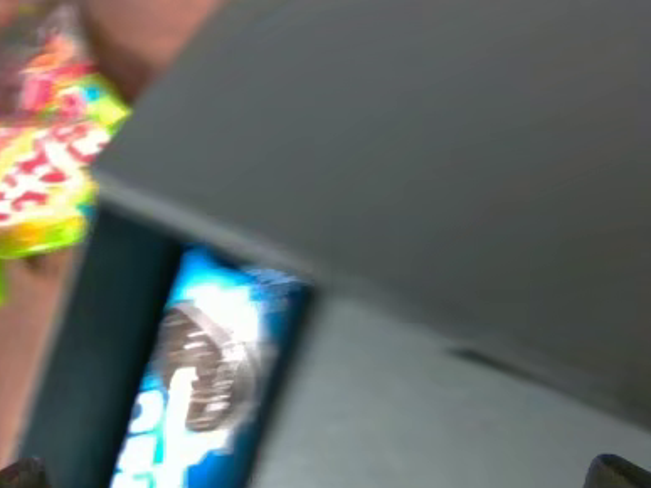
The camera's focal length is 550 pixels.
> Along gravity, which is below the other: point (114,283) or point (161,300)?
Point (161,300) is lower.
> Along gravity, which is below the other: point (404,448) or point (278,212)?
Point (404,448) is lower.
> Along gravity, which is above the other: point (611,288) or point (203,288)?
Point (611,288) is higher.
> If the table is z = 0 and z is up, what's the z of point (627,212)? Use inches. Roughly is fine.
Its height is 2 inches.
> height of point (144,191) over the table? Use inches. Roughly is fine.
It's 3 inches up.
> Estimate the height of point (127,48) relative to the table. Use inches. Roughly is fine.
It's 0 inches up.
